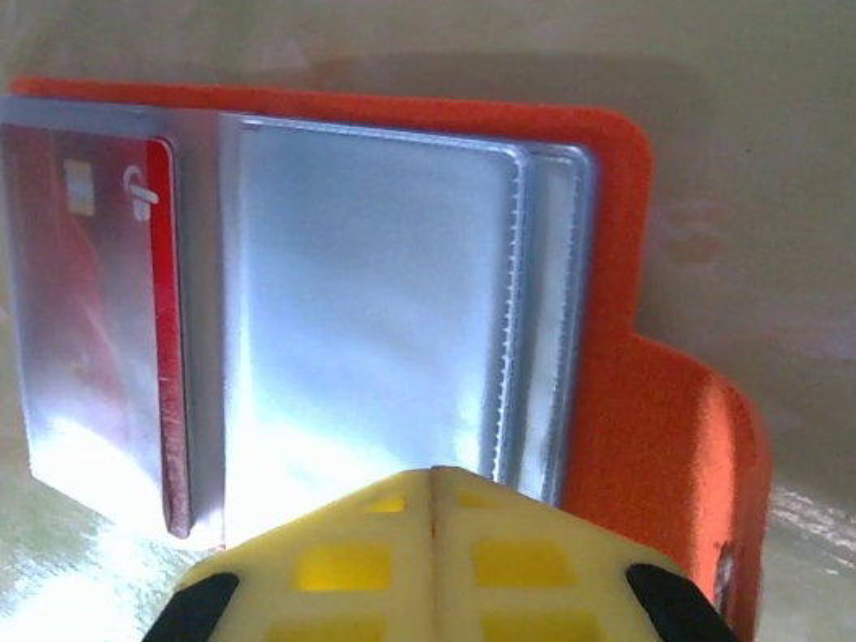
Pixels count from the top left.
Q: Is it a move to the right to line the TCP up with the red credit card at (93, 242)?
(1) No
(2) Yes
A: 1
Q: To get the red credit card straight ahead of the gripper, up or down in its camera view?
(1) up
(2) down
A: 1
Q: Give the along-axis distance from the fingertip plane to the red credit card.
(1) 0.10 meters
(2) 0.05 meters
(3) 0.02 meters
(4) 0.01 meters
A: 2
